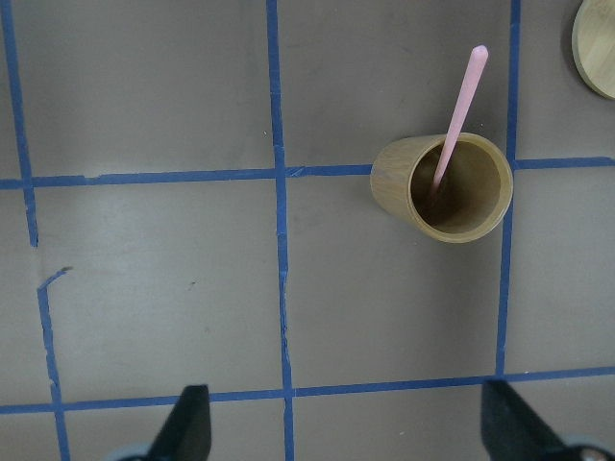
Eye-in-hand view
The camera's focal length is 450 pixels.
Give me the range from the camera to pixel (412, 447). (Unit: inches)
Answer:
20.2 in
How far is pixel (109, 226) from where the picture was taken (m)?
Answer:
0.447 m
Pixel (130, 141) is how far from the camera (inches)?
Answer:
17.1 in
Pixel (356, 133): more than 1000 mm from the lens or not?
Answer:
no
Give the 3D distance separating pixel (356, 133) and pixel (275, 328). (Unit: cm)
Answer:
22.0 cm
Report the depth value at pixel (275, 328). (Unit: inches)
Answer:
18.8 in
